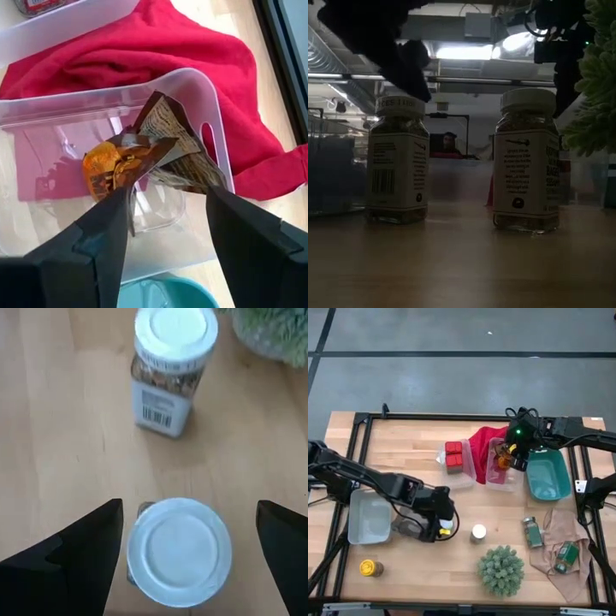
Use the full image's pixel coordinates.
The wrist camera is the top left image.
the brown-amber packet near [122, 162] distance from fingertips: 3.1 inches
